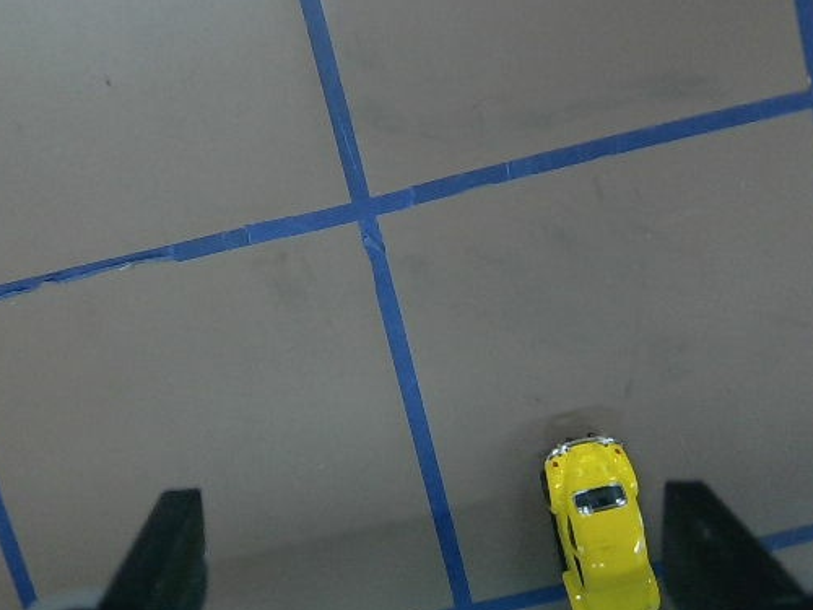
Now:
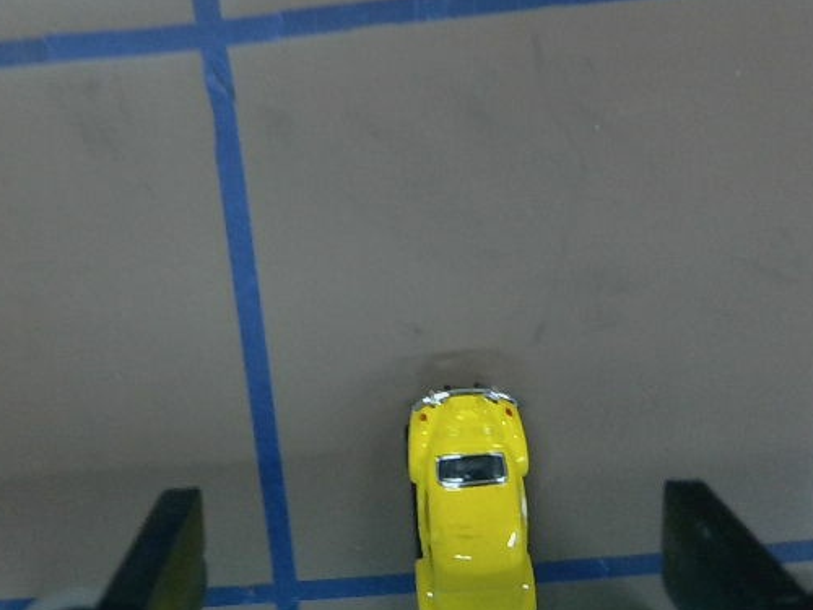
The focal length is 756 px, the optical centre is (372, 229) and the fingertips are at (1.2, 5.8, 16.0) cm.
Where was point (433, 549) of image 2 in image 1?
[581, 561]
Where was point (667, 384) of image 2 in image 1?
[727, 414]
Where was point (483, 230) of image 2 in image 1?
[577, 320]
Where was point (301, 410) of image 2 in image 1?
[460, 472]
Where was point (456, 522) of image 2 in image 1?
[595, 539]
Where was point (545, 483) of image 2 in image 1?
[650, 500]
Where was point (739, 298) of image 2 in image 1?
[769, 343]
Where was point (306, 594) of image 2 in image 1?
out of view
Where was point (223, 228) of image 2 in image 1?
[387, 345]
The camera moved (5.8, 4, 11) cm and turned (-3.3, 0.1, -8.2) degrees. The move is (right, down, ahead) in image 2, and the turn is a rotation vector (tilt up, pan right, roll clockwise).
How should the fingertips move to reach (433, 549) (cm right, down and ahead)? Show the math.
Same point in image 1: (581, 561)
Lens distortion: small
Corrected for the turn = (581, 561) rotated by (3.3, -0.1, 8.2) degrees = (529, 536)
Shift in x = 529 - 433 = 96 px
Pixels from centre = 529 - 372 = 157 px
Depth = (focal length · move right - pixels from centre · move ahead) / shift = (756 · 5.8 - 157 · 11) / 96 = (4384.8 - 1727) / 96 = 2657.8 / 96 = 27.7 cm
Right of the camera = (x - centre x) · depth / focal length = (433 - 372) · 27.7 / 756 = 2.2 cm
Down from the camera = (y - centre y) · depth / focal length = (549 - 229) · 27.7 / 756 = 11.7 cm
From the fingertips = (right, down, depth) - fingertips = (2.2, 11.7, 27.7) - (1.2, 5.8, 16.0) = (1.0, 5.9, 11.7) cm
If I closed now, would that point be between the fingertips? no
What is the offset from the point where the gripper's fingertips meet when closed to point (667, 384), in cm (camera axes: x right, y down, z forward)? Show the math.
Same point in image 1: (727, 414)
Lens distortion: small
Corrected for the turn = (727, 414) rotated by (3.3, -0.1, 8.2) degrees = (694, 416)
Shift in y = 416 - 384 = 32 px
Pixels from centre = 416 - 229 = 187 px
Depth = (focal length · move down - pixels from centre · move ahead) / shift = (756 · 4 - 187 · 11) / 32 = (3024 - 2057) / 32 = 967 / 32 = 30.2 cm
Right of the camera = (x - centre x) · depth / focal length = (667 - 372) · 30.2 / 756 = 11.8 cm
Down from the camera = (y - centre y) · depth / focal length = (384 - 229) · 30.2 / 756 = 6.2 cm
From the fingertips = (right, down, depth) - fingertips = (11.8, 6.2, 30.2) - (1.2, 5.8, 16.0) = (10.6, 0.4, 14.2) cm
If I closed now, would that point be between the fingertips? no
